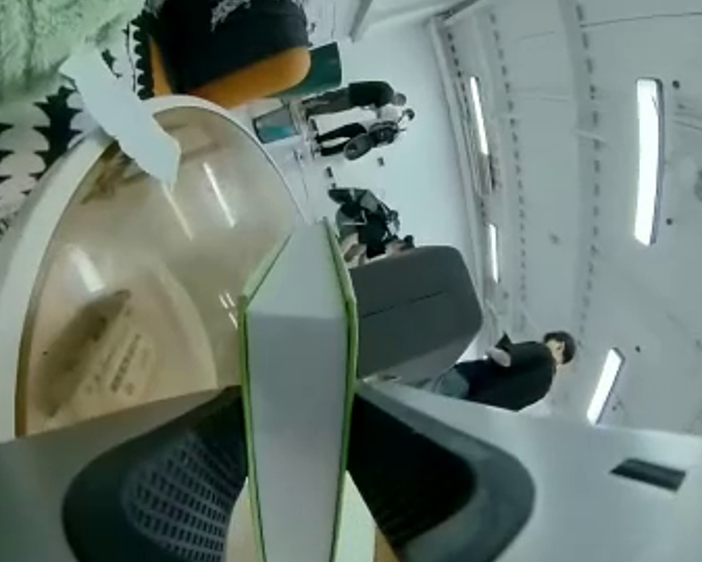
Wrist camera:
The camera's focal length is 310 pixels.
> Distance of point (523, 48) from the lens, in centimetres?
289.2 cm
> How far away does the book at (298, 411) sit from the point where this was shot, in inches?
3.5 in
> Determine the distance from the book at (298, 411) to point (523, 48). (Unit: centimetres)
434.8 cm
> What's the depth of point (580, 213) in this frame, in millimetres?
2921 mm
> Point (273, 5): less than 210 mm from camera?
No
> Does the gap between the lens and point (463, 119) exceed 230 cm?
Yes
